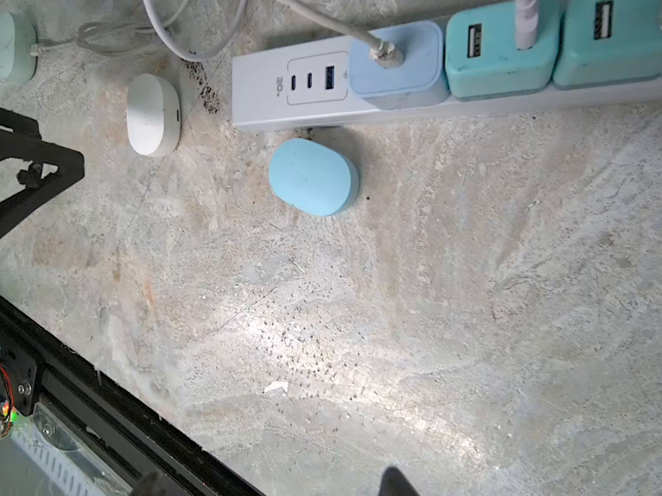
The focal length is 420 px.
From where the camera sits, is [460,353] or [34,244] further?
[34,244]

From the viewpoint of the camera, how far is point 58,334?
0.40 meters

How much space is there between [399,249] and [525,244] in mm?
68

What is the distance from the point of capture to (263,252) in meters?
0.31

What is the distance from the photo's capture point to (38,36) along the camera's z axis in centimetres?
38.2

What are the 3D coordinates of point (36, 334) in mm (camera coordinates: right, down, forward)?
(-338, 93, 427)

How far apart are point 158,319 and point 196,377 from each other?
59mm

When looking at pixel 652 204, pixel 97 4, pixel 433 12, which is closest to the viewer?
pixel 652 204

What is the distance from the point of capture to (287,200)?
0.27 metres

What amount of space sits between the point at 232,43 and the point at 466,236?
0.21m

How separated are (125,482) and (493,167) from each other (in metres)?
0.40

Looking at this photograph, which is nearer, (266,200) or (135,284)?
(266,200)

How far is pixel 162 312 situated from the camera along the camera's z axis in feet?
1.13

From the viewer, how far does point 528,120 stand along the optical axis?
0.830ft

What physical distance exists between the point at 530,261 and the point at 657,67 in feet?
0.34

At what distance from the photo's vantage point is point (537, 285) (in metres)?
0.26

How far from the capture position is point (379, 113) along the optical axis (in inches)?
10.02

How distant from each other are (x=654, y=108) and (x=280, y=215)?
209mm

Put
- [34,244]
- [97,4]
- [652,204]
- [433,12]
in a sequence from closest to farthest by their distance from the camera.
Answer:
[652,204] → [433,12] → [97,4] → [34,244]

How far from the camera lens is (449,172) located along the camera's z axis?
26.7 centimetres

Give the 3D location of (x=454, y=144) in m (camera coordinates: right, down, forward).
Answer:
(0.070, -0.057, 0.265)

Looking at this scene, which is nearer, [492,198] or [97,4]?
[492,198]

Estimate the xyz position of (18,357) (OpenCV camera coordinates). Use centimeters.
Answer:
(-34.9, 11.5, 41.3)
